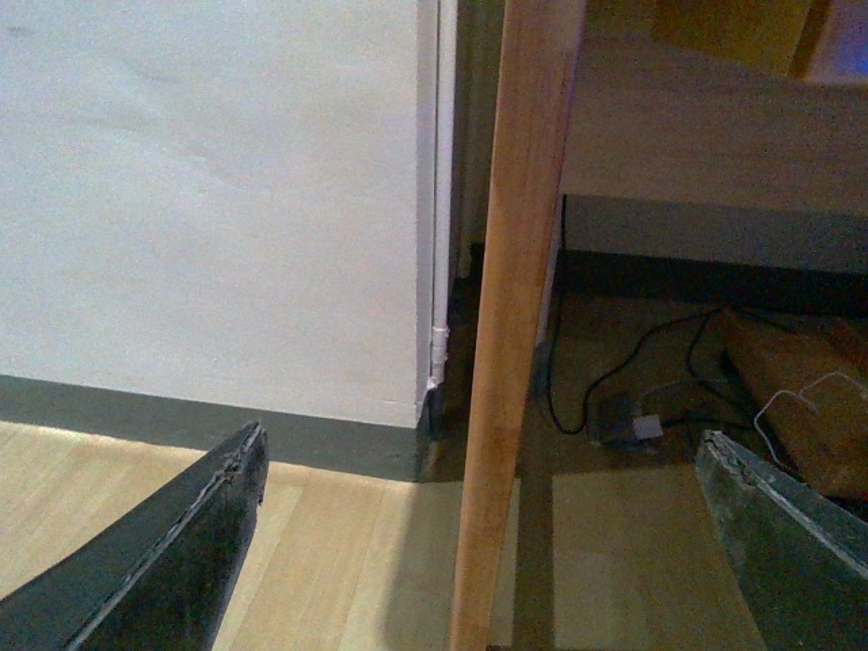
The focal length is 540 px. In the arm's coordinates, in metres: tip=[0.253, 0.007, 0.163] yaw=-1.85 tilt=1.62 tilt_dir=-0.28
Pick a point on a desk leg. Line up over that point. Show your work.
Desk leg: pixel (511, 311)
Spot straight below the gripper: below the picture
Gap right in the picture ≈ 0.046 m
Gap up in the picture ≈ 0.237 m
Picture right, in the arm's axes = (cos(yaw), sin(yaw)) = (cos(-1.85), sin(-1.85)) = (-0.276, -0.961)
Picture up, in the arm's axes = (-sin(yaw), cos(yaw)) = (0.961, -0.276)
Move = gap right × picture right + gap up × picture up = 0.046 × (-0.276, -0.961) + 0.237 × (0.961, -0.276) = (0.215, -0.110) m
Goal = tip + move = (0.253, 0.007) + (0.215, -0.110) = (0.468, -0.103) m
Length of the move = √(0.215² + (-0.110)²) = 0.242 m
Lined up to begin with (within 0.02 m)? 0.242 ≥ 0.02, so no
